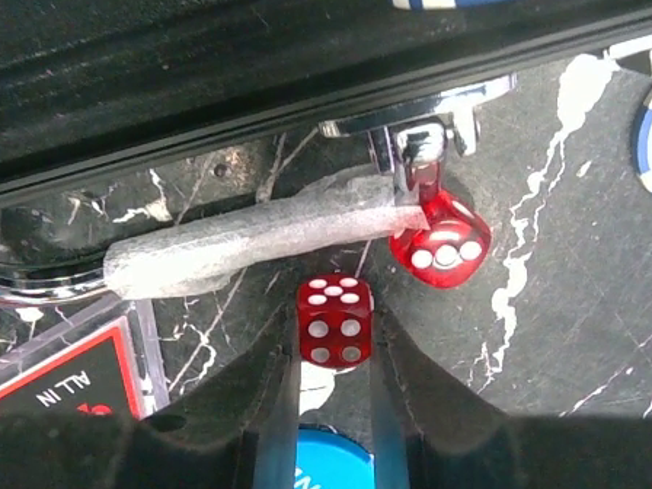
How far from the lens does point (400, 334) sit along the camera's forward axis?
11.9cm

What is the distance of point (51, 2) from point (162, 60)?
0.111 feet

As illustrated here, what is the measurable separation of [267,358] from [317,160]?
5.3cm

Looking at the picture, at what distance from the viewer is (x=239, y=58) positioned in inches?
3.49

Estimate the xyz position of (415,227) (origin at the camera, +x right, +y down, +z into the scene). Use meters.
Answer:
(0.020, -0.004, 0.126)

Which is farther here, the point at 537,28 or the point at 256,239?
the point at 256,239

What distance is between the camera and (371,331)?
0.13 meters

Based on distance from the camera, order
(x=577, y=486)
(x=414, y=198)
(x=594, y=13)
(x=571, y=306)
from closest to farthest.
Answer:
(x=577, y=486) < (x=594, y=13) < (x=414, y=198) < (x=571, y=306)

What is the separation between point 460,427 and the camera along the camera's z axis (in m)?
0.07

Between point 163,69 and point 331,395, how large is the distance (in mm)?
107

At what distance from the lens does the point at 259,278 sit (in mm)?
151

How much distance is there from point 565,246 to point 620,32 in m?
0.07

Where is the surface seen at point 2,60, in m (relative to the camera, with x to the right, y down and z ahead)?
(-0.067, -0.038, 0.119)

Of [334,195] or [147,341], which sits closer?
[334,195]

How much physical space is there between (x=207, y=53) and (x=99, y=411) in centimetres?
10.8

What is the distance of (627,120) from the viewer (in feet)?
0.43

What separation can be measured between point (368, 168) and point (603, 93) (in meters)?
0.06

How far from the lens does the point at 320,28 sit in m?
0.09

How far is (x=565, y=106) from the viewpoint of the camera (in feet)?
0.42

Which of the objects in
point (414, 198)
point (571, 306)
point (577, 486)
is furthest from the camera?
point (571, 306)

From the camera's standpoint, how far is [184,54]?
0.10 m

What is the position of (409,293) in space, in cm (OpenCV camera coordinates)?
(2.2, 1.3, 15.2)
